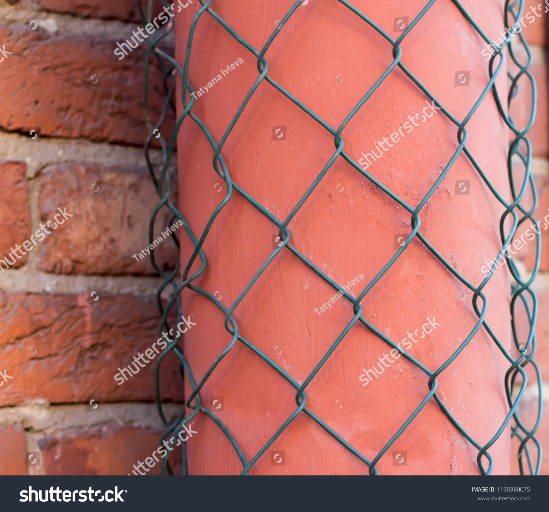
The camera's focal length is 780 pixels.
(1) How far from the camera would you say the red brick at x=103, y=451 is?
Solution: 465 mm
